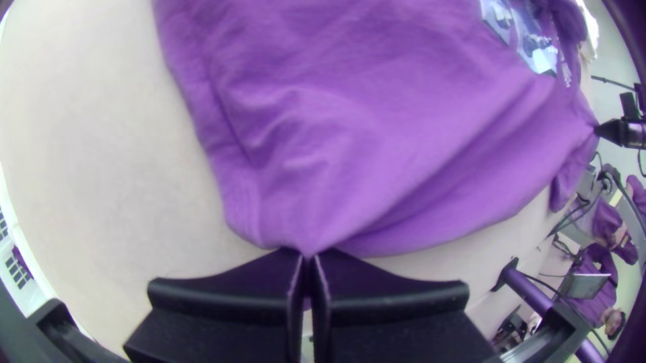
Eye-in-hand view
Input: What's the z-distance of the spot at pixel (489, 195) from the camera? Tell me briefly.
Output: The camera sees the spot at pixel (489, 195) at a depth of 14.6 centimetres.
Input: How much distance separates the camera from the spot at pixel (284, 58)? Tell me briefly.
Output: The estimated depth of the spot at pixel (284, 58) from the camera is 10.8 centimetres.
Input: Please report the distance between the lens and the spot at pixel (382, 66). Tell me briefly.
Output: The spot at pixel (382, 66) appears at a camera distance of 11.8 centimetres.
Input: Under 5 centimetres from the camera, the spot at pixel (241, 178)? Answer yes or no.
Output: no
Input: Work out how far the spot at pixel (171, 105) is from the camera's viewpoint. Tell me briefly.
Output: The depth of the spot at pixel (171, 105) is 11.0 centimetres.
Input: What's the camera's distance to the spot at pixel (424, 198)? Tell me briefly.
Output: From where the picture was taken, the spot at pixel (424, 198) is about 13.4 centimetres away.
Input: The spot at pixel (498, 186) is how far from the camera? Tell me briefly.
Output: The distance from the camera to the spot at pixel (498, 186) is 14.5 centimetres.
